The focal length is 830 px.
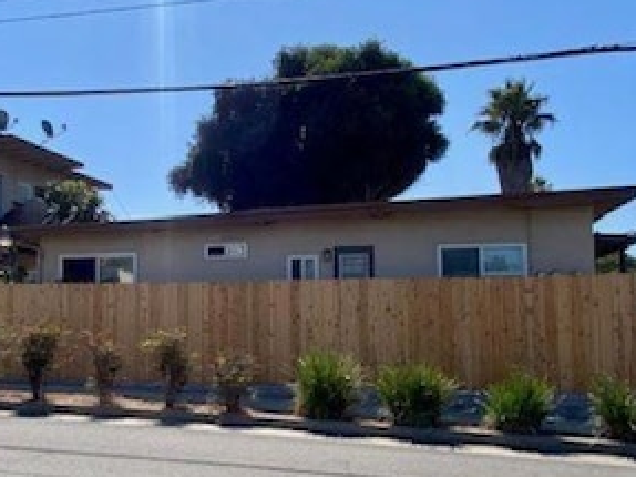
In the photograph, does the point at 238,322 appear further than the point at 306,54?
No

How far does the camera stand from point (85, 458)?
347 inches

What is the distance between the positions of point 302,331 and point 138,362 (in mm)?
3434

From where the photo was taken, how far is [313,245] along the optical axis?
18926 mm

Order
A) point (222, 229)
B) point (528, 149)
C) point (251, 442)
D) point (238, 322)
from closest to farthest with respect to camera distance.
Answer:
1. point (251, 442)
2. point (238, 322)
3. point (222, 229)
4. point (528, 149)

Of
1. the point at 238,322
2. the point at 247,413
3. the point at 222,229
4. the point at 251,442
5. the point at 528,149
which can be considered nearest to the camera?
the point at 251,442

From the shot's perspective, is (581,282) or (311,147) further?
(311,147)

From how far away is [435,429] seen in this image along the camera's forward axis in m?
11.8

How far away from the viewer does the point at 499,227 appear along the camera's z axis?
1770cm

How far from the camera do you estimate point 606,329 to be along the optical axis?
13793 mm

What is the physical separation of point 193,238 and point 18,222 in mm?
9978

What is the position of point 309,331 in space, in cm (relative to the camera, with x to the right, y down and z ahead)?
(-17, 171, 1528)

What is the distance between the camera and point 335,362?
12833mm

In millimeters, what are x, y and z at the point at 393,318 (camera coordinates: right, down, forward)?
(1321, 1419, 14866)

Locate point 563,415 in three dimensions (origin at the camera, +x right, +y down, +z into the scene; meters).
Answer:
(3.72, 2.70, 12.90)

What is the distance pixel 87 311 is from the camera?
16636mm

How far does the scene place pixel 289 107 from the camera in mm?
35979

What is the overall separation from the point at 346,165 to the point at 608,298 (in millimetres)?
22486

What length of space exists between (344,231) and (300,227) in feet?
3.46

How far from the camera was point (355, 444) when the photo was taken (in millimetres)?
10780

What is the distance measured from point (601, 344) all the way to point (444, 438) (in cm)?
381

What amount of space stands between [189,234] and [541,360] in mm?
9013

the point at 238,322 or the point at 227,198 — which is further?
the point at 227,198
